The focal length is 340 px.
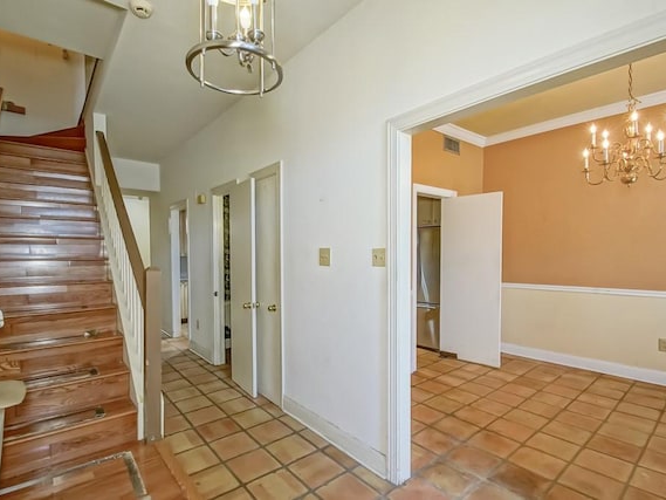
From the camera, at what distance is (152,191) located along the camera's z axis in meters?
5.60

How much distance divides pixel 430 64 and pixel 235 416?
2915 mm

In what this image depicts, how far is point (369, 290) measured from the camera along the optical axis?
2179 millimetres

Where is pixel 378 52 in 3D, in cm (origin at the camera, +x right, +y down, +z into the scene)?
(28, -123, 210)

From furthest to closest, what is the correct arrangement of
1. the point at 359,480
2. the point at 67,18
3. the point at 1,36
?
the point at 1,36 → the point at 67,18 → the point at 359,480

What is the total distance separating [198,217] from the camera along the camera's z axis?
4.42m

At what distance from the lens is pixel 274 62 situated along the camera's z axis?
51.4 inches

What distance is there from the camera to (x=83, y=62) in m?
4.50

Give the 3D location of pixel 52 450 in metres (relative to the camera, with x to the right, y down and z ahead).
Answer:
(-1.62, 1.16, 1.94)

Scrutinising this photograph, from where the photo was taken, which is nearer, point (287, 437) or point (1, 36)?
point (287, 437)

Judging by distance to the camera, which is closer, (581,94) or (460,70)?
(460,70)

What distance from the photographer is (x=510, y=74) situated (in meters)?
1.50

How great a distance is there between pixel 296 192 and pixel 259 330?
4.69ft

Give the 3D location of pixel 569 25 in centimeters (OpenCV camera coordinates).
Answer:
(94, -89, 135)

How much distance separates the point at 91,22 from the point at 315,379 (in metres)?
3.17

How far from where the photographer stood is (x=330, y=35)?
244 centimetres

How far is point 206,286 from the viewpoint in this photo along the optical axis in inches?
169

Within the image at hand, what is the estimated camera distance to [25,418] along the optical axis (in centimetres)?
204

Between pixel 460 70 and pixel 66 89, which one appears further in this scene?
pixel 66 89

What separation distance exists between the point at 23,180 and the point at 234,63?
251cm

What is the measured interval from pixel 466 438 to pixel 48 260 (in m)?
3.67

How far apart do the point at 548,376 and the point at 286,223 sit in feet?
10.6

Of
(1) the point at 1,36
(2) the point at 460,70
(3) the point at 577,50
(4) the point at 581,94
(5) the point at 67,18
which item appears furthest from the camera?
(1) the point at 1,36
